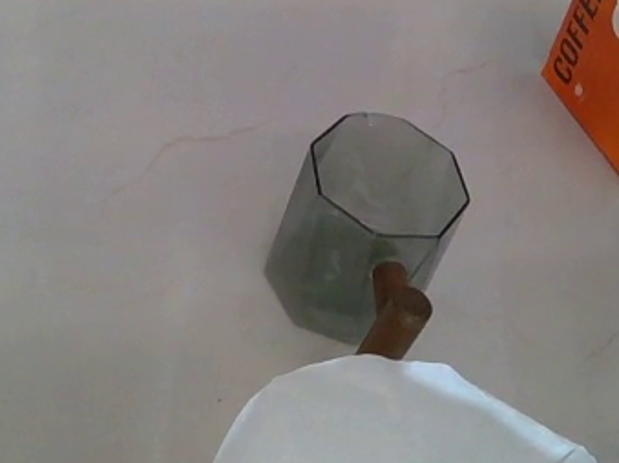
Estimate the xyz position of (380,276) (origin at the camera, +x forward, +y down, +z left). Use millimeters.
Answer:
(344, 21, -34)

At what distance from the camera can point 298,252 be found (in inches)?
14.72

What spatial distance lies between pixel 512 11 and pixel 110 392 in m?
0.50

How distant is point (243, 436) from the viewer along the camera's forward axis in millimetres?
182

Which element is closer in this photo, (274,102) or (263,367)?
(263,367)

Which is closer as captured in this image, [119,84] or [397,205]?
[397,205]

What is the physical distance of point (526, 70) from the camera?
1.978ft

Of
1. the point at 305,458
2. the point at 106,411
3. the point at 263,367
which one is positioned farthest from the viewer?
the point at 263,367

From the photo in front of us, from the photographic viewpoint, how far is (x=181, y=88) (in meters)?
0.49

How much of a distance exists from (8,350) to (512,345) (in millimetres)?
277

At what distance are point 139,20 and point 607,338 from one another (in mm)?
392

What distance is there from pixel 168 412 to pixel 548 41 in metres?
0.48

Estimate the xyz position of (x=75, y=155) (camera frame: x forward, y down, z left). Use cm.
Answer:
(44.0, -4.7, 14.3)

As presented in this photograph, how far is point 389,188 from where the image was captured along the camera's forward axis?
37.3 centimetres

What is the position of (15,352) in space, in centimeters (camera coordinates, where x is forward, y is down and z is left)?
(36.1, 5.9, 14.4)

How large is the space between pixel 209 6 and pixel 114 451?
351 mm

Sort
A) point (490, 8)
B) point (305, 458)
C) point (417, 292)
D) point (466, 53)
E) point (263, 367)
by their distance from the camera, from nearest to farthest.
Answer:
point (305, 458)
point (417, 292)
point (263, 367)
point (466, 53)
point (490, 8)

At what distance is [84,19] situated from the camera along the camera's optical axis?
20.26 inches

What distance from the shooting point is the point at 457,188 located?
0.36 meters

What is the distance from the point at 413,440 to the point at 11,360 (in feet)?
0.78

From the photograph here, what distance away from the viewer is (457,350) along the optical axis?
420mm

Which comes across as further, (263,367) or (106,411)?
(263,367)

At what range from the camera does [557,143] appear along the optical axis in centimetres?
55.3
